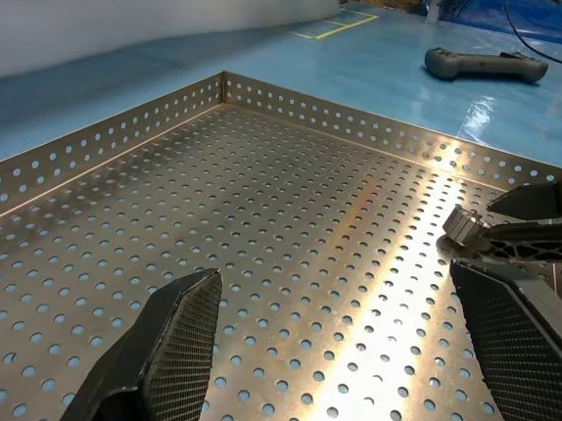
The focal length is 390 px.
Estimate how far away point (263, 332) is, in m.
0.220
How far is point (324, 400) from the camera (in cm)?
19.5
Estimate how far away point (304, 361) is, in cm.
20.9
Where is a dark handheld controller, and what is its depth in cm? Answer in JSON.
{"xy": [444, 64], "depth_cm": 66.6}
